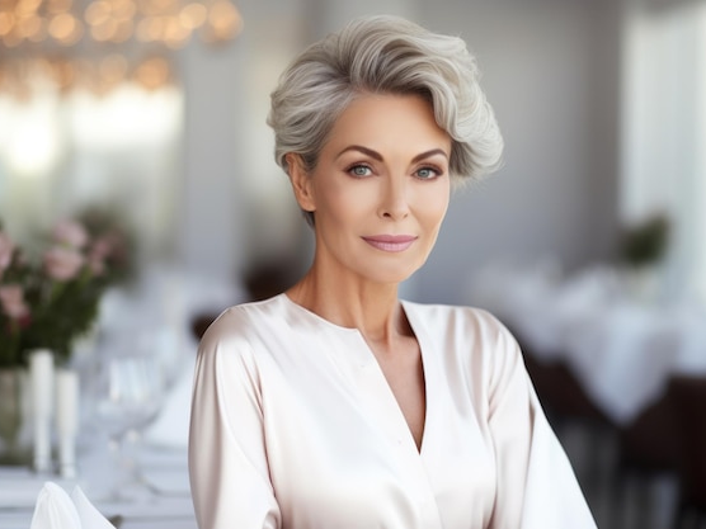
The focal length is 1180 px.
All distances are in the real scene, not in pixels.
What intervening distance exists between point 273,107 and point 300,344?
1.21 feet

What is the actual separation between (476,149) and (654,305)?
629 centimetres

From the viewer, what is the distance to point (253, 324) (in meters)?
1.75

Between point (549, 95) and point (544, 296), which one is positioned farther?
point (549, 95)

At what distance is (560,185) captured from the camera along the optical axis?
40.1 ft

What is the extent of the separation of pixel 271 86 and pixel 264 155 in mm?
803

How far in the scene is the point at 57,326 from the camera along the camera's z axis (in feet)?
9.87

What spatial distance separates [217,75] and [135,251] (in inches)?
88.2

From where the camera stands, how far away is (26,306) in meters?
2.94

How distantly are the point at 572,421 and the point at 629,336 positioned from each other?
113 cm

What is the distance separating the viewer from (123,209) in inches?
534

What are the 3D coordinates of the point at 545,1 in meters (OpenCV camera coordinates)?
(2.02, -2.76, 12.40)

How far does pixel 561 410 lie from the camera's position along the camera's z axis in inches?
298

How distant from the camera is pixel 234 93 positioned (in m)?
13.6

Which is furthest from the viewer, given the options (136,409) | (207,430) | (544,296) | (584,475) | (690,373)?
(544,296)

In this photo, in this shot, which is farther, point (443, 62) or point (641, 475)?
point (641, 475)

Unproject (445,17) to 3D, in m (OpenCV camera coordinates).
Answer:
(0.98, -2.64, 12.60)

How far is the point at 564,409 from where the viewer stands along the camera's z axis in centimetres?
751

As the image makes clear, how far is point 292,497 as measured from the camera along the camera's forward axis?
167cm

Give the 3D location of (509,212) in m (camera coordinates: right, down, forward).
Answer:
(1.65, -0.55, 12.44)

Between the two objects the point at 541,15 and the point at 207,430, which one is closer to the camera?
the point at 207,430

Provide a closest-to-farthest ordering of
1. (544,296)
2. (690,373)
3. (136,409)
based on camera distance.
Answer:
(136,409), (690,373), (544,296)

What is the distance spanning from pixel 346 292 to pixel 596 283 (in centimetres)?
711
